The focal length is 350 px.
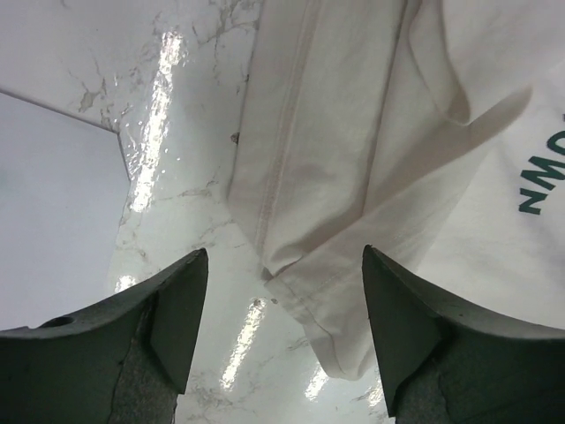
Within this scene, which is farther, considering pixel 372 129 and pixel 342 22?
pixel 372 129

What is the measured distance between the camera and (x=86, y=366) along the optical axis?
2.39 inches

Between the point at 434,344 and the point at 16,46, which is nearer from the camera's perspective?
the point at 434,344

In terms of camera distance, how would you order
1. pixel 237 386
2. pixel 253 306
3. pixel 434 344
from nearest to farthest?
pixel 434 344 < pixel 253 306 < pixel 237 386

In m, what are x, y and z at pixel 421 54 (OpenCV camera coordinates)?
(0.065, -0.077, 0.166)

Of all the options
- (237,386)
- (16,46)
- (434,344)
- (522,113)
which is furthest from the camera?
(237,386)

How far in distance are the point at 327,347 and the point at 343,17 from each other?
0.682 ft

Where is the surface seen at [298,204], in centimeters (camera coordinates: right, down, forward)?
(0.6, -0.5, 19.6)

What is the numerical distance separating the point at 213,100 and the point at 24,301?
0.17m

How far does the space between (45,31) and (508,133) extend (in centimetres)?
23.6

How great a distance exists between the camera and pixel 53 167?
0.17m

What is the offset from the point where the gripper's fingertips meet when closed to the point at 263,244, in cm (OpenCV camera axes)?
(-1.3, 0.0, 5.9)

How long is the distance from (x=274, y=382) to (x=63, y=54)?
25.0 cm

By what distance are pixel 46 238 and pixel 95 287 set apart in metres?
0.04

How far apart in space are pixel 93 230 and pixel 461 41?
0.21m

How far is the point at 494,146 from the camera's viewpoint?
19.8 cm

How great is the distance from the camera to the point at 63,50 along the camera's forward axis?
0.15 meters

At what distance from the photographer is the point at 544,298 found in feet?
0.87

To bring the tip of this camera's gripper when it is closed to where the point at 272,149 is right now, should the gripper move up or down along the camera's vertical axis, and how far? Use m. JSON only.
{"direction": "up", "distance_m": 0.052}

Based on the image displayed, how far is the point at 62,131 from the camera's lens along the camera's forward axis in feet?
0.53

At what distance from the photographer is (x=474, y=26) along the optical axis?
163 mm

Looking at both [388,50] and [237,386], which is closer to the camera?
[388,50]

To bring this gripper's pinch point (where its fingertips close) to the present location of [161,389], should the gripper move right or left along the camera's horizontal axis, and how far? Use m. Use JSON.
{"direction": "left", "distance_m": 0.034}

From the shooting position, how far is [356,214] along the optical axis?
20.3 centimetres

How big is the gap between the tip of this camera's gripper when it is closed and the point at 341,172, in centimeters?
6.5

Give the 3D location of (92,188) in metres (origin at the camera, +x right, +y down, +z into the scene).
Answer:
(-0.101, -0.013, 0.178)

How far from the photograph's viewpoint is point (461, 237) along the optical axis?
22.6 cm
